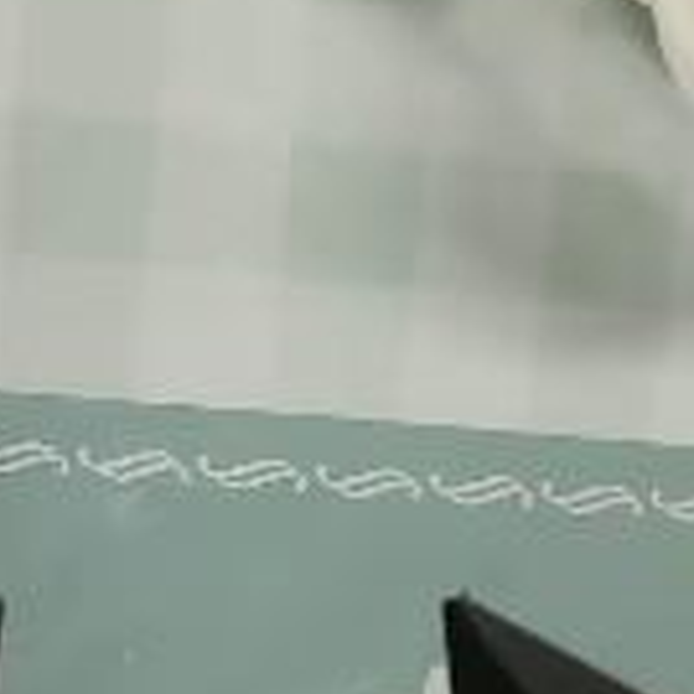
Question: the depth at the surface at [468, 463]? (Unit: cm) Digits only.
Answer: 37.1

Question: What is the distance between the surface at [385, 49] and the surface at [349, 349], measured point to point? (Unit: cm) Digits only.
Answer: 8.8

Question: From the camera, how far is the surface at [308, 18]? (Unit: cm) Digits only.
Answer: 34.8

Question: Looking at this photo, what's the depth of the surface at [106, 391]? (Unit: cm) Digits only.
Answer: 34.5

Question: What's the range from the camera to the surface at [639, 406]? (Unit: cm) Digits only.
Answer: 38.1

